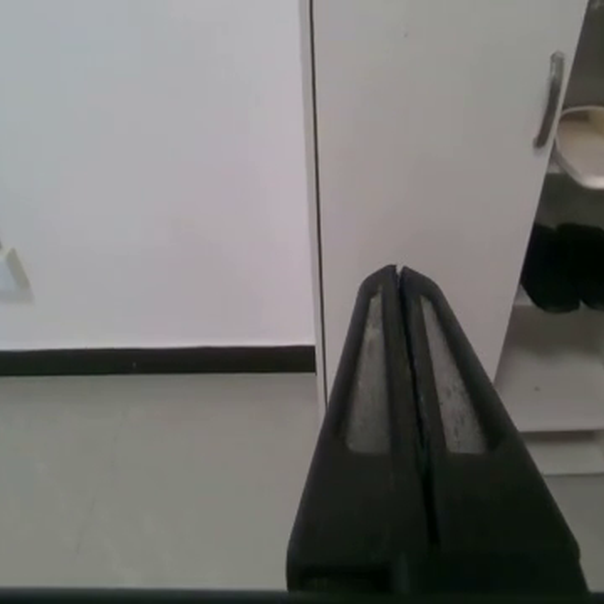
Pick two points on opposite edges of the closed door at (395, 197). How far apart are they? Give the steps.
Actual size ≈ 27.2 cm
Endpoints: (317, 197), (539, 197)
Size in the image = 539 - 317 = 222 px
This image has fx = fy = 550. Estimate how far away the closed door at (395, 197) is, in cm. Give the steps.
Depth = focal length * actual size / size in the image = 550 * 27.2 / 222 = 67.4 cm
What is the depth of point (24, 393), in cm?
123.1
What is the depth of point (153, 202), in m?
1.004
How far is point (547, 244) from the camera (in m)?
0.951
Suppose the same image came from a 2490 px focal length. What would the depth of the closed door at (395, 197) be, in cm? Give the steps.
Depth = focal length * actual size / size in the image = 2490 * 27.2 / 222 = 305.1 cm
